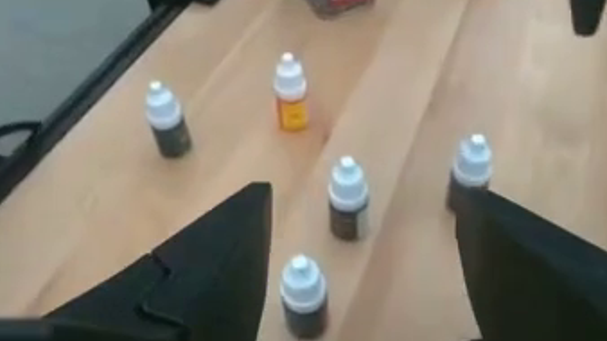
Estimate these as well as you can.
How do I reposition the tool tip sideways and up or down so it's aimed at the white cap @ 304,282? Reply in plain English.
The move is 0.018 m to the left and 0.086 m down.
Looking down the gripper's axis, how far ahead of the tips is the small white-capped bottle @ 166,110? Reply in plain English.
0.190 m in the pointing direction.
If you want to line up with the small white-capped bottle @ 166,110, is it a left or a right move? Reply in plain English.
That's left.
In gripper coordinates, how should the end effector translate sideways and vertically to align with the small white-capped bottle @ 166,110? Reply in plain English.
The sideways and vertical offset from the gripper's axis to the small white-capped bottle @ 166,110 is 0.094 m to the left and 0.054 m down.
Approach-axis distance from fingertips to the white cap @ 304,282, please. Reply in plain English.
Estimated 0.090 m.
